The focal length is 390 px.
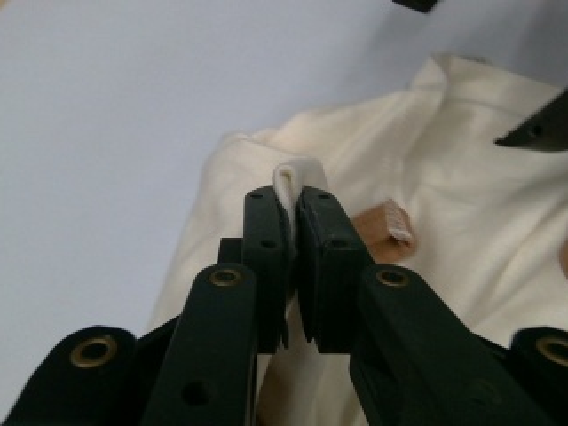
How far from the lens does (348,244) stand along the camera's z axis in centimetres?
8.1

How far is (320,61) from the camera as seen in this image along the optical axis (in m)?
0.20

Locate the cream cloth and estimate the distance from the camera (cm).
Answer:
(297,174), 11.1 cm

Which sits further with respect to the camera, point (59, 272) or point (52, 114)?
point (52, 114)

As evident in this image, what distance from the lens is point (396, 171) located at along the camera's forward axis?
13.8cm

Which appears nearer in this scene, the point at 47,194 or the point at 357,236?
the point at 357,236

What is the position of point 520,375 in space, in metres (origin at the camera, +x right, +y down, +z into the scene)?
(0.036, 0.024, 0.060)

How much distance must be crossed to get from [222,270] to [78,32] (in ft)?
0.86

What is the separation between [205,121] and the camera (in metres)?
0.20

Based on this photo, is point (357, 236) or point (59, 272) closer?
point (357, 236)

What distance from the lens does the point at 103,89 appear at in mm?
223

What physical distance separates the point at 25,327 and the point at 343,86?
184 mm

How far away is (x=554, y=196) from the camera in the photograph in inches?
5.02

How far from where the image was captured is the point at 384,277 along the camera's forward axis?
75mm

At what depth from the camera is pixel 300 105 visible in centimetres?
18.9

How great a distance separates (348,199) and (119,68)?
17.6 cm

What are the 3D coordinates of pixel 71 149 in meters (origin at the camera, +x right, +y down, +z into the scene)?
(-0.118, -0.035, 0.205)

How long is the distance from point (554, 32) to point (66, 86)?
0.864 feet
